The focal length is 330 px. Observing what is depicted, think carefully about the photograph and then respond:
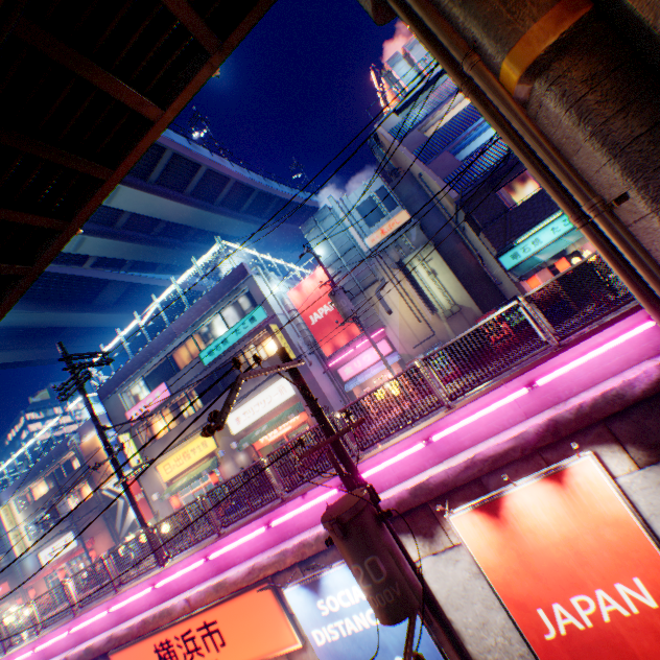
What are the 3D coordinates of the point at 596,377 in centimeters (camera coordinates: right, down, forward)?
(496, 88, 621)

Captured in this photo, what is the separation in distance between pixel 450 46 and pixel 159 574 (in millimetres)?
14352

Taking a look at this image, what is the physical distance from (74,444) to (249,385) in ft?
69.9

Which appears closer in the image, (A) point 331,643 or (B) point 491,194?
(A) point 331,643

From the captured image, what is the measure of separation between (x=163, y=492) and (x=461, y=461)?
2429 centimetres

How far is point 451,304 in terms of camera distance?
18613 millimetres

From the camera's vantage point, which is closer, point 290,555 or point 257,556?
point 290,555

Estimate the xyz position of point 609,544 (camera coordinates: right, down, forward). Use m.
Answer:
(4.51, 3.46, 5.37)

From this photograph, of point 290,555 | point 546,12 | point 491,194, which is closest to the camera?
point 546,12

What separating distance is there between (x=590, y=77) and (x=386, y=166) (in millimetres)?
22146

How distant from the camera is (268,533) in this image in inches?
342

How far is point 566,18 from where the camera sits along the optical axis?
3998mm

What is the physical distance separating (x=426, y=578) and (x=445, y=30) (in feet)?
32.2

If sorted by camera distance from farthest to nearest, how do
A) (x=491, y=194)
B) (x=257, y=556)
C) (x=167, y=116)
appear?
(x=491, y=194) > (x=257, y=556) > (x=167, y=116)

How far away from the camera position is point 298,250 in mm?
51673

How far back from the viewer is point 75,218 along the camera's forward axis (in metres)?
7.96

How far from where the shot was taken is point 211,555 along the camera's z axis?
9107mm

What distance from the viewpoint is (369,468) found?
7.74 m

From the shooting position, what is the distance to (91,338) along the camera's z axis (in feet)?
139

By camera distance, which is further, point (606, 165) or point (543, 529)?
point (543, 529)

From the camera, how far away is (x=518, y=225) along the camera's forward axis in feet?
48.9

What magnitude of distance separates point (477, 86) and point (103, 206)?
98.2 feet

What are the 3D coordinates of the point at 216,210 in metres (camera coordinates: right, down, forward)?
(-11.02, -11.61, 32.50)
